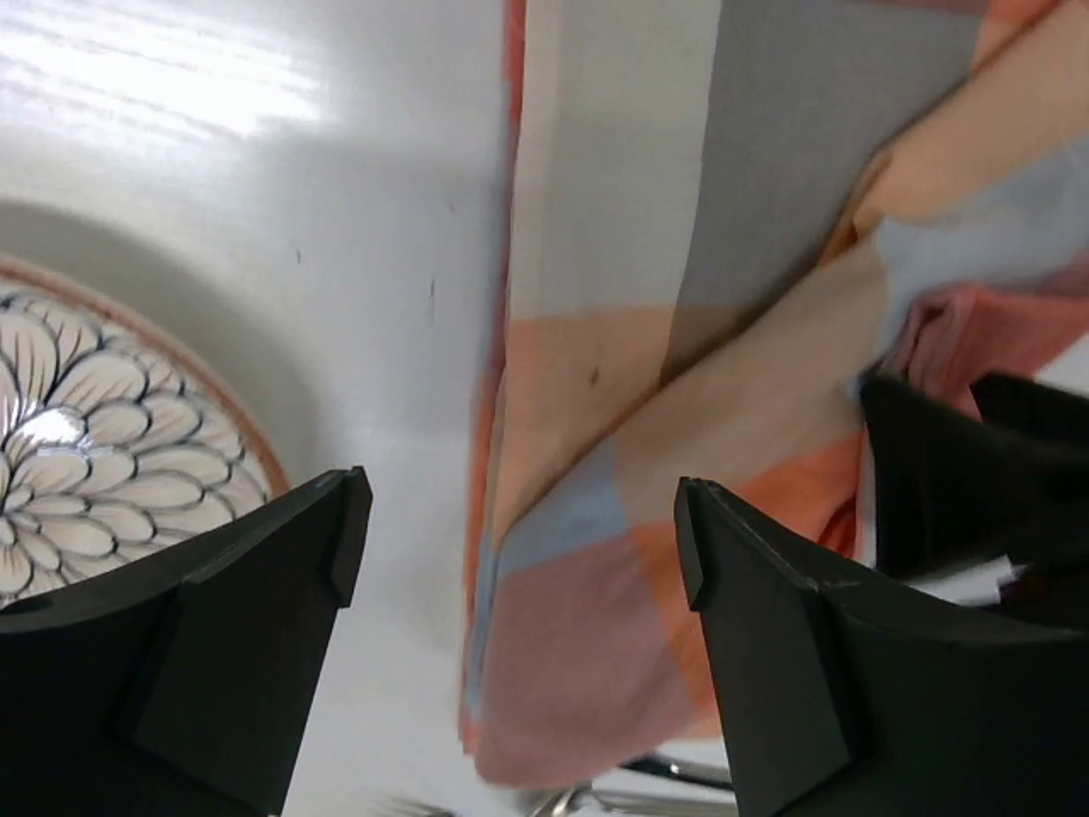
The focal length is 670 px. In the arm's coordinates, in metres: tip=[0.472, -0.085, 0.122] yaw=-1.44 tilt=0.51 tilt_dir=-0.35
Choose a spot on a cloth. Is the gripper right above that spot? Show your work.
Cloth: at (683, 336)
Spot straight below the gripper: (458, 343)
Offset right in the image ~ 0.085 m
Offset up in the image ~ -0.002 m
Image right, in the arm's axes = (cos(yaw), sin(yaw)) = (cos(-1.44), sin(-1.44)) = (0.130, -0.991)
Image up, in the arm's axes = (-sin(yaw), cos(yaw)) = (0.991, 0.130)
Move = offset right * image right + offset up * image up = 0.085 * (0.130, -0.991) + (-0.002) * (0.991, 0.130) = (0.009, -0.084) m
Goal = tip + move = (0.472, -0.085) + (0.009, -0.084) = (0.481, -0.169) m
Distance to move = sqrt(0.009**2 + (-0.084)**2) = 0.084 m
Lined up (within 0.02 m)? 0.084 >= 0.02, so no
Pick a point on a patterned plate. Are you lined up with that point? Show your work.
Patterned plate: at (130, 455)
Spot straight below the gripper: (458, 343)
Offset right in the image ~ -0.114 m
Offset up in the image ~ -0.029 m
Image right, in the arm's axes = (cos(yaw), sin(yaw)) = (cos(-1.44), sin(-1.44)) = (0.130, -0.991)
Image up, in the arm's axes = (-sin(yaw), cos(yaw)) = (0.991, 0.130)
Move = offset right * image right + offset up * image up = -0.114 * (0.130, -0.991) + (-0.029) * (0.991, 0.130) = (-0.044, 0.109) m
Goal = tip + move = (0.472, -0.085) + (-0.044, 0.109) = (0.428, 0.024) m
Distance to move = sqrt((-0.044)**2 + 0.109**2) = 0.118 m
Lined up (within 0.02 m)? 0.118 >= 0.02, so no
